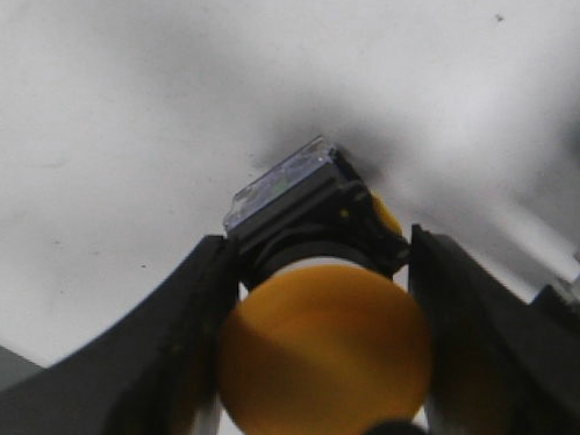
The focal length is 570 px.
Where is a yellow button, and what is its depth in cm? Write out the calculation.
Location: (324, 357)
Endpoints: (219, 356), (431, 356)
Size in the image = 431 - 219 = 212 px
Real size: about 3.7 cm
Depth = focal length * real size / size in the image = 570 * 3.7 / 212 = 9.9 cm
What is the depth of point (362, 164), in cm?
17.7
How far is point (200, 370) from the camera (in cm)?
9.0
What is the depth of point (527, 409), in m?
0.07
